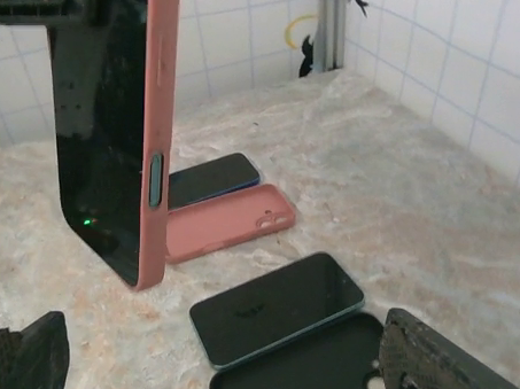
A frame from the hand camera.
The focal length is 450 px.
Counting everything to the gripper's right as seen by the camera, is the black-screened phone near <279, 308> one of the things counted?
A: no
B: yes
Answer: B
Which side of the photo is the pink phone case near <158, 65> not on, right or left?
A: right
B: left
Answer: A
